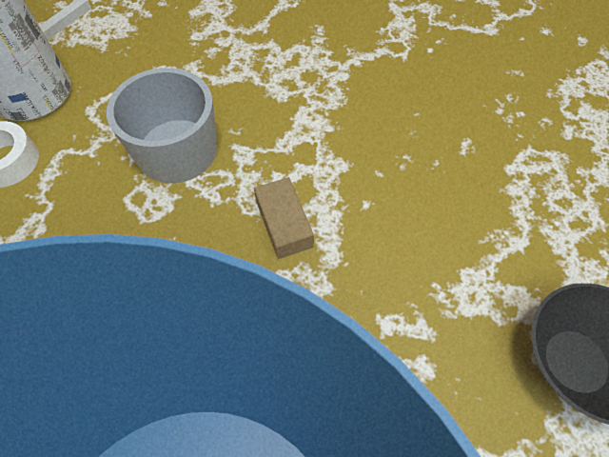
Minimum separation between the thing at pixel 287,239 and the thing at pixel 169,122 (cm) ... 5 centimetres
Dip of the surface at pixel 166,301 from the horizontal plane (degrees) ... 84°
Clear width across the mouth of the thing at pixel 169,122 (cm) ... 6 centimetres
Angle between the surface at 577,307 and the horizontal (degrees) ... 55°
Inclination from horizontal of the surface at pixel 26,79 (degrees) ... 90°
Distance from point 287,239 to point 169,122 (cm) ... 15 centimetres
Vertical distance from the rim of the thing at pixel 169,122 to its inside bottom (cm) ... 5 centimetres
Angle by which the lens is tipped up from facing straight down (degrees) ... 28°
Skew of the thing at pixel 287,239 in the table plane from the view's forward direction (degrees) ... 21°
